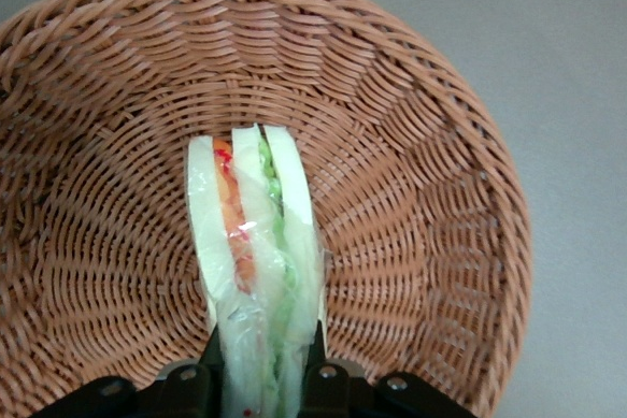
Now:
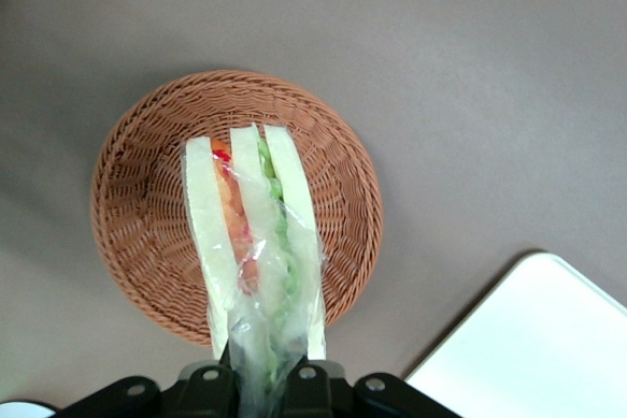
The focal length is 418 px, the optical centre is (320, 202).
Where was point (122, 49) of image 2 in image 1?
out of view
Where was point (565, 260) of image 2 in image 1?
out of view
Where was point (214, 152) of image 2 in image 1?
moved
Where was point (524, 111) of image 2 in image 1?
out of view
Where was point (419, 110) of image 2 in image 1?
[590, 156]
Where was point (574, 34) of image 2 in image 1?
out of view
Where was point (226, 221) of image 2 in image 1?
moved
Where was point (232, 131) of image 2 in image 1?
moved
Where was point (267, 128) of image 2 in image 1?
moved
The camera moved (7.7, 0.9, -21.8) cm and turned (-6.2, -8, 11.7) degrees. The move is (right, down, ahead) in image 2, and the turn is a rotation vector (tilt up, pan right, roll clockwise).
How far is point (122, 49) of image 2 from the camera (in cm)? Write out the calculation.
Same point in image 1: out of view, so can't triangulate
Depth by eye: about 42.5 cm
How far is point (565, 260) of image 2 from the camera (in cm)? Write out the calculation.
Same point in image 1: out of view, so can't triangulate
Depth by eye: about 47.5 cm
